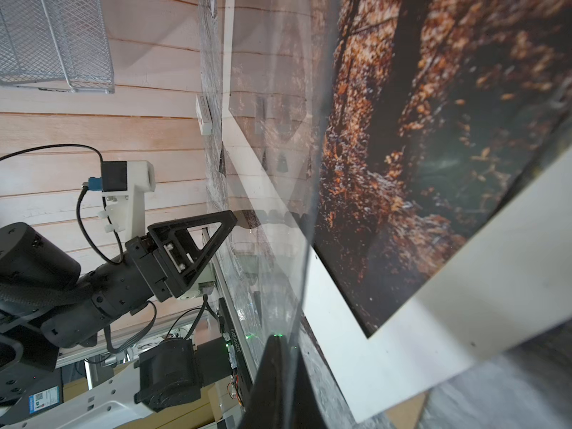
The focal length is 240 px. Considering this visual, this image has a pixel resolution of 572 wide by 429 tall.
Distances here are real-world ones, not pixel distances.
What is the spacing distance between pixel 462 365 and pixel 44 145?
62.2 centimetres

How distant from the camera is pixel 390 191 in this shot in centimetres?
9.9

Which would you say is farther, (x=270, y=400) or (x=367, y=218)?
(x=367, y=218)

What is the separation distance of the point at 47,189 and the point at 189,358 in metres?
0.408

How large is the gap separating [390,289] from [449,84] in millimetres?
77

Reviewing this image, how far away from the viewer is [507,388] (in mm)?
76

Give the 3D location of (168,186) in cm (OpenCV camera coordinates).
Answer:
(-27.6, -6.3, 55.6)

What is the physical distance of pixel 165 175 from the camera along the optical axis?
54.0 cm

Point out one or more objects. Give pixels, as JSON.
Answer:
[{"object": "clear sheet", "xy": [273, 222]}]

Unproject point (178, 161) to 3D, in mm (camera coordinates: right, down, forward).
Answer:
(-245, -113, 539)

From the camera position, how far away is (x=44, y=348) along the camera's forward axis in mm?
228

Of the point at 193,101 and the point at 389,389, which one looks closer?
the point at 389,389

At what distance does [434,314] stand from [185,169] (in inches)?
22.18

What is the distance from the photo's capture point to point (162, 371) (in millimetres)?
362

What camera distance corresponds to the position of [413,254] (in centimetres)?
9.5

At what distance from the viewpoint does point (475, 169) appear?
0.072 metres

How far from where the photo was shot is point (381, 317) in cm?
11.5

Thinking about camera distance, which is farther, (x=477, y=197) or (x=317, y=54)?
(x=317, y=54)
